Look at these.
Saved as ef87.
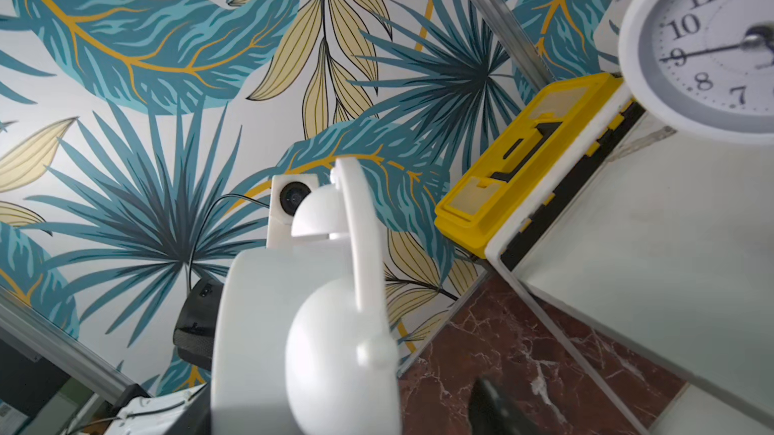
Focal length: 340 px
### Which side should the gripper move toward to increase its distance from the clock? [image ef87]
left

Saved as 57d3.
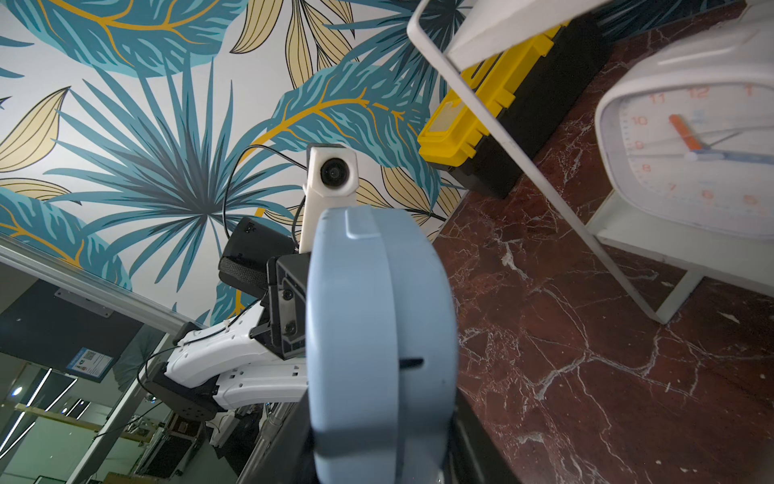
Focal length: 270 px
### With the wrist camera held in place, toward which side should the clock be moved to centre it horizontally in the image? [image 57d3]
left

